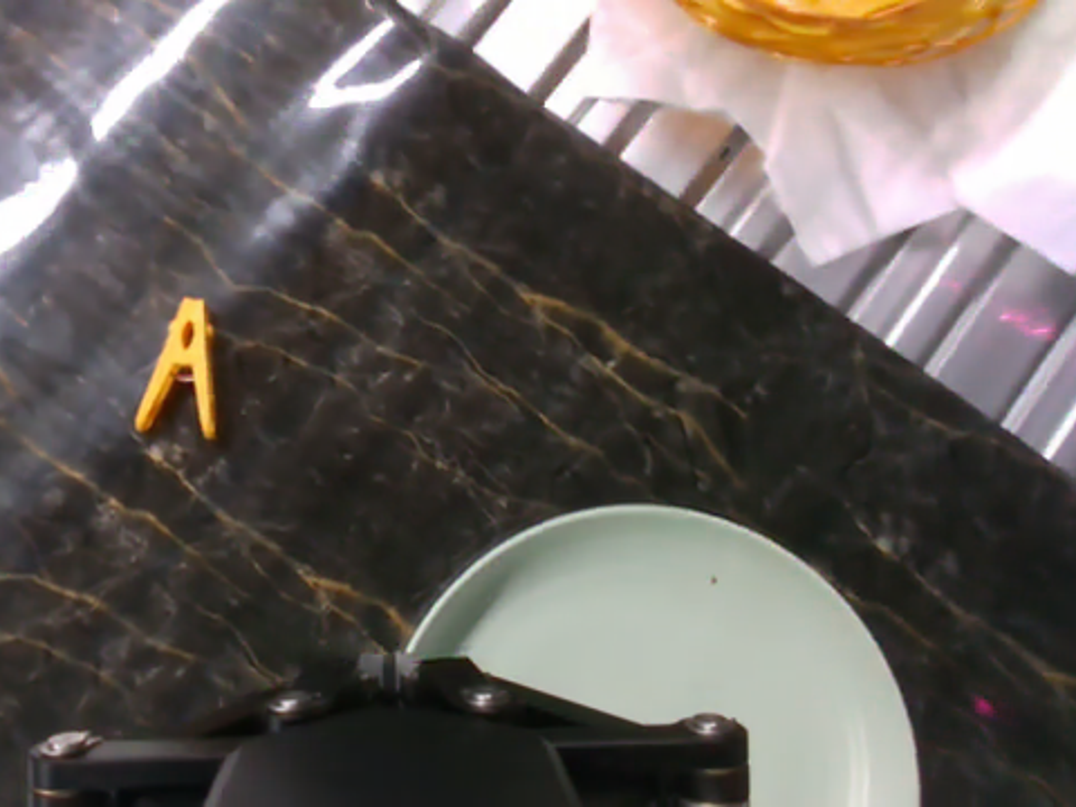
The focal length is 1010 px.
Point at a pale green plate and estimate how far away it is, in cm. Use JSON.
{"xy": [637, 608], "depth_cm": 40.1}
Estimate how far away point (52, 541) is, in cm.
40.0
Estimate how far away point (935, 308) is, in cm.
43.1
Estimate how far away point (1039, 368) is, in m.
0.429
